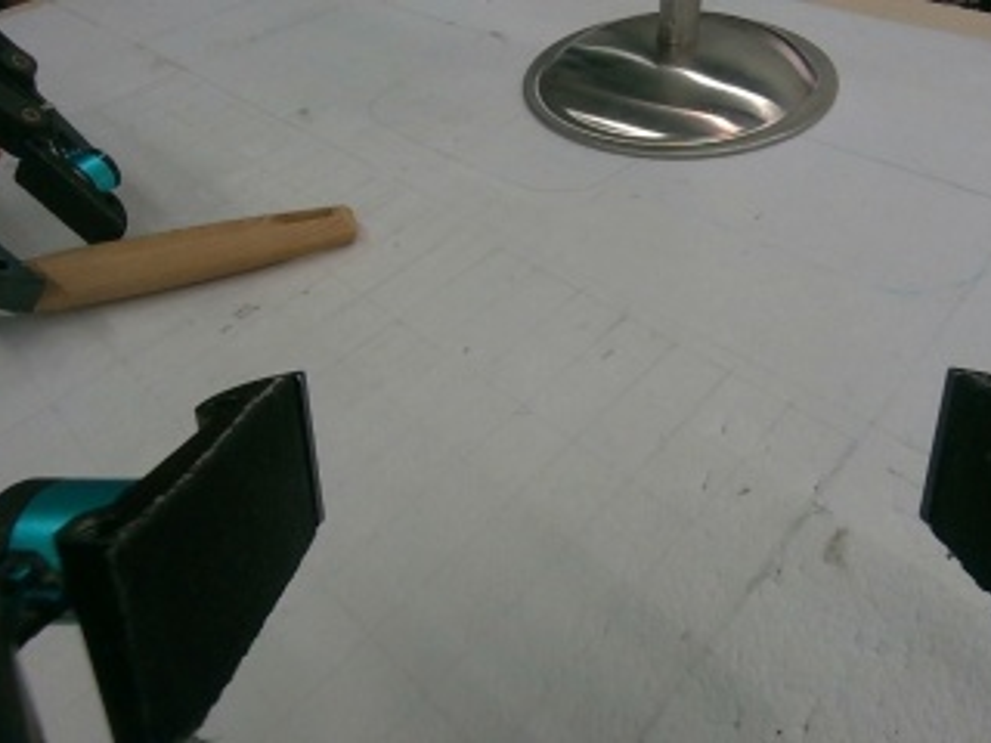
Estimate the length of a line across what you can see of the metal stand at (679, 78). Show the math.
Physical span: about 14.2 cm
Edges: (528, 78), (834, 78)
Span in the image = 834 - 528 = 306 px
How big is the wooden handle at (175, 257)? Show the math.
Physical span: about 10.4 cm
Edges: (49, 283), (355, 222)
Span in the image = sqrt((355 - 49)^2 + (283 - 222)^2) = 312 px
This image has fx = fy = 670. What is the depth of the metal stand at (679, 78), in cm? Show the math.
Depth = focal length * physical span / span in the image = 670 * 14.2 / 306 = 31.1 cm
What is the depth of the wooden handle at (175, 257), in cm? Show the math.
Depth = focal length * physical span / span in the image = 670 * 10.4 / 312 = 22.3 cm
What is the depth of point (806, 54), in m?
0.321
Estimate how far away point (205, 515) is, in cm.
6.6
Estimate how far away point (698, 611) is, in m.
0.154
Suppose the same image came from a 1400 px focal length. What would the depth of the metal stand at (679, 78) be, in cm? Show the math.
Depth = focal length * physical span / span in the image = 1400 * 14.2 / 306 = 65.0 cm
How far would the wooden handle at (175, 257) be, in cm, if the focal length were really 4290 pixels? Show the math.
Depth = focal length * physical span / span in the image = 4290 * 10.4 / 312 = 143.0 cm
